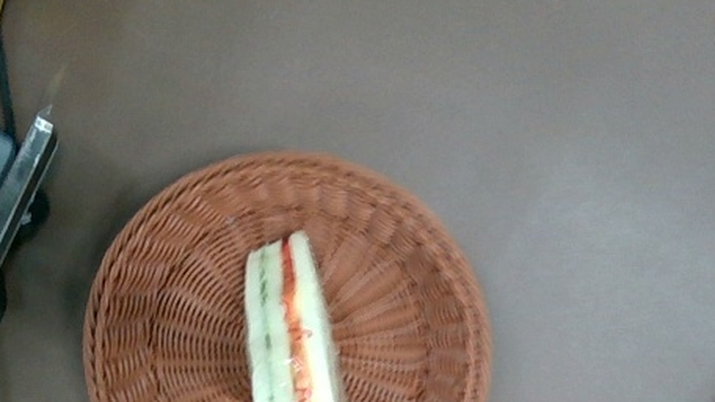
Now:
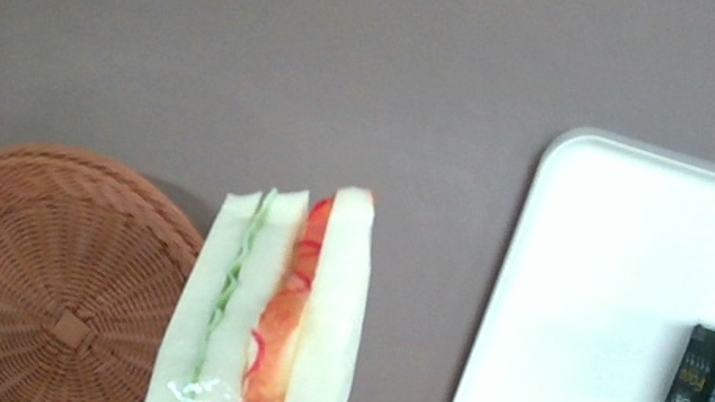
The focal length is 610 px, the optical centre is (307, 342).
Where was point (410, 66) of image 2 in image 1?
[714, 151]
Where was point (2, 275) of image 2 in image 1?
[222, 279]
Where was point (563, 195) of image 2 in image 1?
out of view
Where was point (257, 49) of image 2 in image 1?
[560, 99]
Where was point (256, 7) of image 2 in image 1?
[570, 55]
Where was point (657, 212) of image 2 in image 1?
out of view
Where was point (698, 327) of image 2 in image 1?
out of view
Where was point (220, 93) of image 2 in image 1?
[507, 136]
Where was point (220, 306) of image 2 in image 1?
moved
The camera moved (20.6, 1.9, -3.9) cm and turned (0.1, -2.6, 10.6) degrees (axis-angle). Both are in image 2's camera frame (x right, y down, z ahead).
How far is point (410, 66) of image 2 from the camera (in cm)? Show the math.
Match in image 1: (714, 151)
Lens distortion: small
Without the rotation = (714, 151) rotated by (-0.1, 2.6, -10.6) degrees = (711, 70)
Parallax in x = 711 - 410 = 301 px
Pixels from centre = 711 - 307 = 404 px
Depth = (focal length * move right - pixels from centre * move ahead) / parallax = (610 * 20.6 - 404 * (-3.9)) / 301 = (12566 - (-1575.6)) / 301 = 14141.6 / 301 = 47.0 cm
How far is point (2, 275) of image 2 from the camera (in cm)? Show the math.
Match in image 1: (222, 279)
Lens distortion: small
Without the rotation = (222, 279) rotated by (-0.1, 2.6, -10.6) degrees = (240, 294)
Parallax in x = 240 - 2 = 238 px
Pixels from centre = 240 - 307 = -67 px
Depth = (focal length * move right - pixels from centre * move ahead) / parallax = (610 * 20.6 - (-67) * (-3.9)) / 238 = (12566 - 261.3) / 238 = 12304.7 / 238 = 51.7 cm
